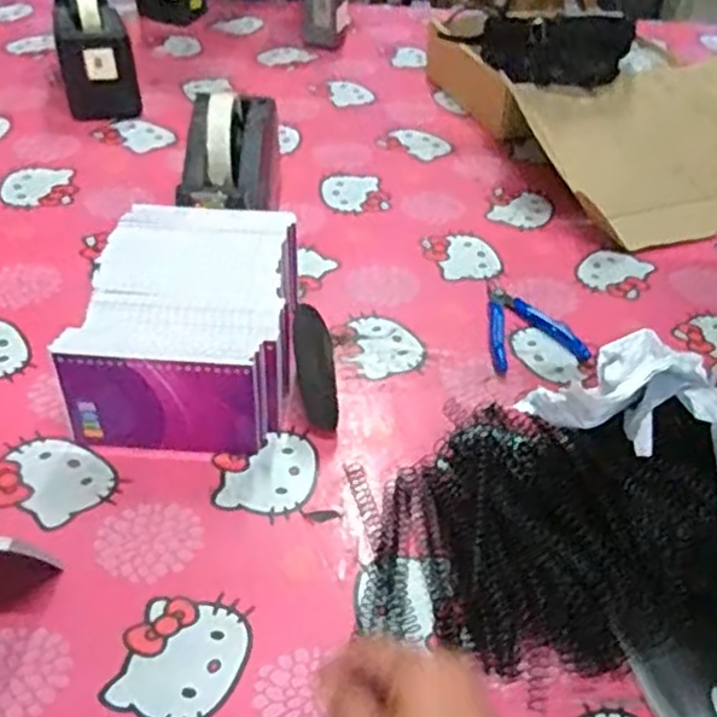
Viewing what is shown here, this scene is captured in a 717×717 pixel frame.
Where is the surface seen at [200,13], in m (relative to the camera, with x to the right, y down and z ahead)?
(-0.221, -0.484, 1.210)

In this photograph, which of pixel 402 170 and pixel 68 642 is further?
pixel 402 170

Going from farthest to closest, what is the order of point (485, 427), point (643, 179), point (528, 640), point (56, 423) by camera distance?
point (643, 179) > point (56, 423) > point (485, 427) > point (528, 640)

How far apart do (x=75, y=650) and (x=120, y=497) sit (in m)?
0.112

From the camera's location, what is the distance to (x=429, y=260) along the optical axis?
763 mm

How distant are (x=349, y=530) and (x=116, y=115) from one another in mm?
636

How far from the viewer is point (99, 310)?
0.552 meters

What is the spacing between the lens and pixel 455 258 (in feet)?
2.505

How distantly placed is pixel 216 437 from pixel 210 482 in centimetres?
3.3

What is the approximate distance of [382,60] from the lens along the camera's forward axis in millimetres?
1152

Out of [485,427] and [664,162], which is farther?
[664,162]

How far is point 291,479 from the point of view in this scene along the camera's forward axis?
0.544 meters

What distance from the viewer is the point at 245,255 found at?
0.611 m

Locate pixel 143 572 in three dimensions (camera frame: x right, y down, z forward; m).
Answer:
(-0.136, 0.139, 0.481)

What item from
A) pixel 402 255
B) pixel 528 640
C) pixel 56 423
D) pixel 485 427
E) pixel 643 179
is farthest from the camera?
pixel 643 179

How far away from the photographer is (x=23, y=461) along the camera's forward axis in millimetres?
547

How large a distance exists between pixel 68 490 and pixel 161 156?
48.1cm

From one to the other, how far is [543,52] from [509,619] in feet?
2.327

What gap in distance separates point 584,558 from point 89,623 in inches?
12.04

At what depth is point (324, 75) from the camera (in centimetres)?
108.9

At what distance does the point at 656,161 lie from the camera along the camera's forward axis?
35.70 inches

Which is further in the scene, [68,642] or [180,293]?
[180,293]

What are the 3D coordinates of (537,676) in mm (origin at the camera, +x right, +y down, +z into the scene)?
(108, 191, 427)
